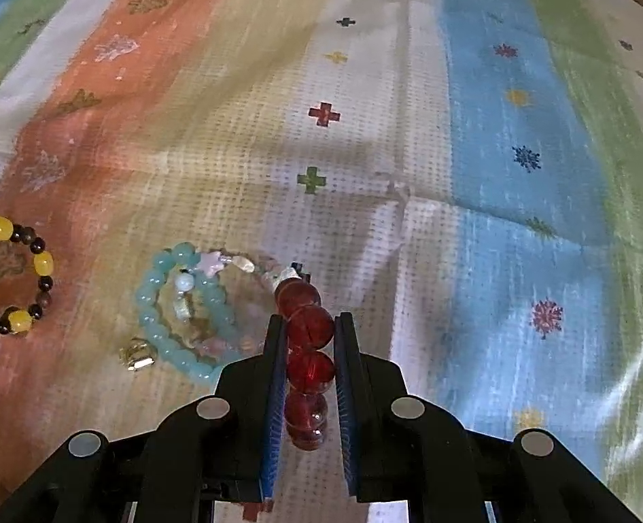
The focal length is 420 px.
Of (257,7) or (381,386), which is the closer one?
(381,386)

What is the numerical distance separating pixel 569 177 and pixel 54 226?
1.133ft

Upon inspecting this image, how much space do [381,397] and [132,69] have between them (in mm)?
307

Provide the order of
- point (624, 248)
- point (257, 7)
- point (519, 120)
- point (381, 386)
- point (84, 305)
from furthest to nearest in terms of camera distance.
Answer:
point (257, 7)
point (519, 120)
point (624, 248)
point (84, 305)
point (381, 386)

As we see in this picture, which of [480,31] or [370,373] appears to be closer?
[370,373]

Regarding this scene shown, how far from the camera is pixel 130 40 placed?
294 mm

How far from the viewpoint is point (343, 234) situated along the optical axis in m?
0.22

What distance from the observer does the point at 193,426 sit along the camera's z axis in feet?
0.24

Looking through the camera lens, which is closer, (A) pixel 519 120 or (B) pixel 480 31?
(A) pixel 519 120

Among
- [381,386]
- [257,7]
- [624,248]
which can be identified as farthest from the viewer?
[257,7]

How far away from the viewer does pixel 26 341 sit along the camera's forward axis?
0.19 metres

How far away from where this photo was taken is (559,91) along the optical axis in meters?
0.29

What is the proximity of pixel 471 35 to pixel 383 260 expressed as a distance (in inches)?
9.41

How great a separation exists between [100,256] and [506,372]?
0.23 metres

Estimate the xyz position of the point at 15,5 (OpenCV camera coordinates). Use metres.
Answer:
(-0.374, -0.301, 0.333)

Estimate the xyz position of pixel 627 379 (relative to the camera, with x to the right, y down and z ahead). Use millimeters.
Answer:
(181, 74, 193)

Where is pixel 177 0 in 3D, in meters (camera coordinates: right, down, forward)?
(-0.136, -0.242, 0.319)

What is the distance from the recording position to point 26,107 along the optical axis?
26.1cm

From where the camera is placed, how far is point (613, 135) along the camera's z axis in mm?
275

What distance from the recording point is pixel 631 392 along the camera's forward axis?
0.624 ft

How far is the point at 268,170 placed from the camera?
238mm

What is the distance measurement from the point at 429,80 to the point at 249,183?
0.15 meters

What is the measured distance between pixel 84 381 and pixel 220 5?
0.32 meters
